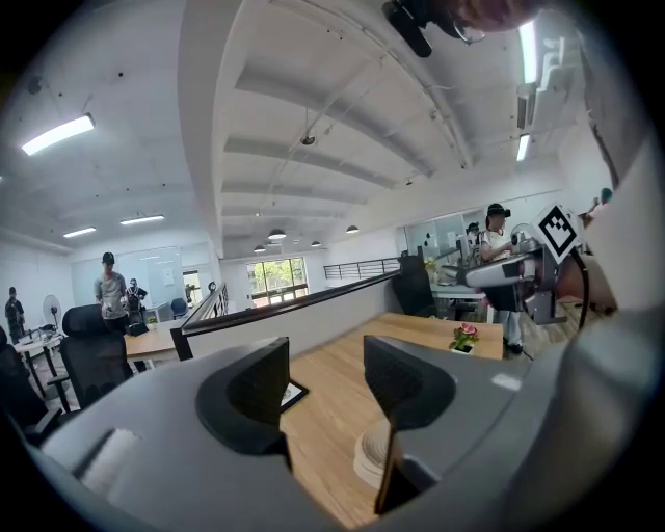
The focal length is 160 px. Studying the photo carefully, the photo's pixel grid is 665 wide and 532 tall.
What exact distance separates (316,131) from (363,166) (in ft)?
6.867

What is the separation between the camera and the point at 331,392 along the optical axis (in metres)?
0.460

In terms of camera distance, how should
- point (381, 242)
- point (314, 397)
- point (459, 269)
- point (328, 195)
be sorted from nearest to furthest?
point (314, 397) → point (459, 269) → point (328, 195) → point (381, 242)

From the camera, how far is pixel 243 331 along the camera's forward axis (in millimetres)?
629

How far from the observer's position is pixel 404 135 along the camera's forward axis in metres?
2.748

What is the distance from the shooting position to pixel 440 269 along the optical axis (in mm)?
1777

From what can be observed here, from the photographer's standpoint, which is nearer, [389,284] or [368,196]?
[389,284]

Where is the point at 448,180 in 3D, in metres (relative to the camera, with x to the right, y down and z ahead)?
(4.005, -2.797, 4.128)

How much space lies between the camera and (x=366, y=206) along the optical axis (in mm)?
6568

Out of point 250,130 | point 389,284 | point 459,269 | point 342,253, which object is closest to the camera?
point 389,284

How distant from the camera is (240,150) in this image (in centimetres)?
247.8

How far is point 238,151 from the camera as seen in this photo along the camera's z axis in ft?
8.084

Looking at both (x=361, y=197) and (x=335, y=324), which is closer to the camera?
(x=335, y=324)

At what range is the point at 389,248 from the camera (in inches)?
240.77

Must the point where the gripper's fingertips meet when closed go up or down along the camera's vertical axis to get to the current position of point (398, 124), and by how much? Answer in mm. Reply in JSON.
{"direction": "up", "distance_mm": 2884}

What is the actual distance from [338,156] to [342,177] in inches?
40.15

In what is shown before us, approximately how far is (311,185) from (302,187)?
28.5 cm

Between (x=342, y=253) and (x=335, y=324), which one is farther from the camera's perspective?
(x=342, y=253)

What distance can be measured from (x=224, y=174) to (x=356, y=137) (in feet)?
10.733

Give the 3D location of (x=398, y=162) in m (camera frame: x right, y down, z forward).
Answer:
(2.095, -3.039, 4.001)

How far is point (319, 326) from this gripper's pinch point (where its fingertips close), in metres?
0.805

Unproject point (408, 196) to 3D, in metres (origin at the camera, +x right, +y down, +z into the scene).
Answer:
(3.033, -2.531, 5.291)

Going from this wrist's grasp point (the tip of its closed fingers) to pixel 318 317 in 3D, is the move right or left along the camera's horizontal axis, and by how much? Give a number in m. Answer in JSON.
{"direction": "left", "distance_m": 0.065}

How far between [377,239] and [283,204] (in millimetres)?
3997

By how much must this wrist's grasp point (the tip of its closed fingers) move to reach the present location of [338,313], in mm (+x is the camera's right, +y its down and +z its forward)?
(51, 253, 829)

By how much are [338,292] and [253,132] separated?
329.4cm

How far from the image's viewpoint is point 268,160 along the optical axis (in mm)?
3164
